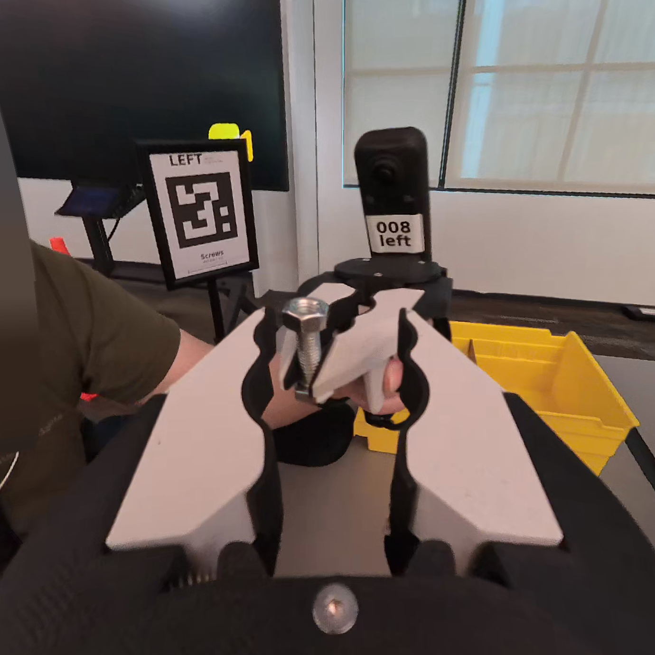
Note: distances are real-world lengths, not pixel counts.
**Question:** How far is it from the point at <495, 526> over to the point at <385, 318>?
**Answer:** 0.4 feet

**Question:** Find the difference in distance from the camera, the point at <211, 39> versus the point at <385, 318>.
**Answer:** 3.7 feet

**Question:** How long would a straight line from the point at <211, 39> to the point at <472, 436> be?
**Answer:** 5.3 feet

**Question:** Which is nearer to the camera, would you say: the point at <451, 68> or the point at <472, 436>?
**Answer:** The point at <472, 436>

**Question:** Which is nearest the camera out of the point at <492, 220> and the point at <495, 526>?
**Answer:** The point at <495, 526>

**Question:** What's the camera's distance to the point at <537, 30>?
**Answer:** 7.4 feet

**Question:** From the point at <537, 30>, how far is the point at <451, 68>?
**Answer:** 1.6 feet

